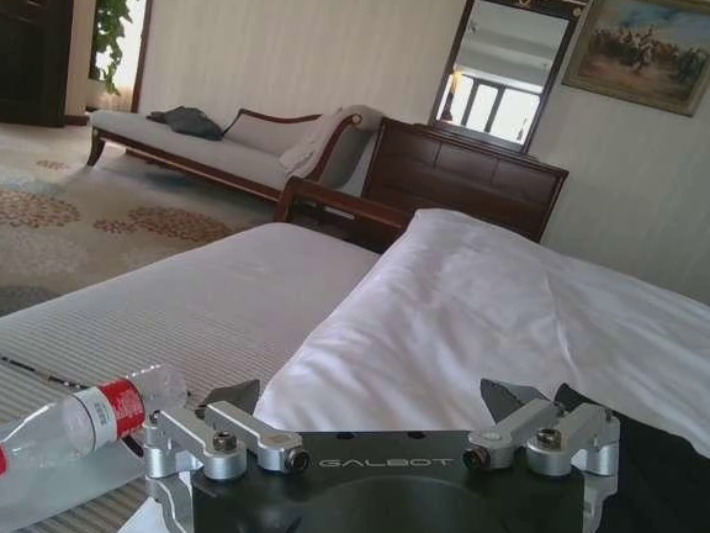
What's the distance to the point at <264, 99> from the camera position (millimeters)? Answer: That's 3654 mm.
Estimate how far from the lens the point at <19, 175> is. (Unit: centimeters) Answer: 268.4 cm or so.
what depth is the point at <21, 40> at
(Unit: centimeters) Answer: The depth is 365.9 cm.
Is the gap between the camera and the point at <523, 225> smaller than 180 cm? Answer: No
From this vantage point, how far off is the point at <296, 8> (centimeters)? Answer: 345.4 cm, roughly.
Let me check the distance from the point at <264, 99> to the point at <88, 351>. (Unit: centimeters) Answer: ~328.6 cm
